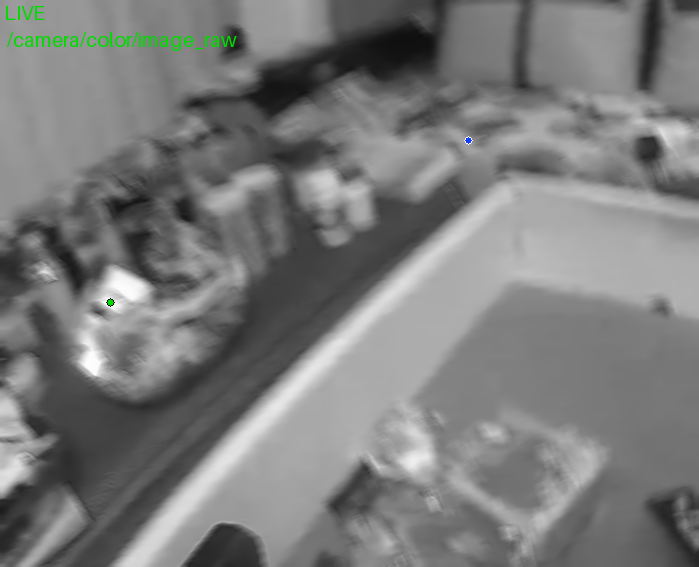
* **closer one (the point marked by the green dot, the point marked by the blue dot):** point marked by the green dot
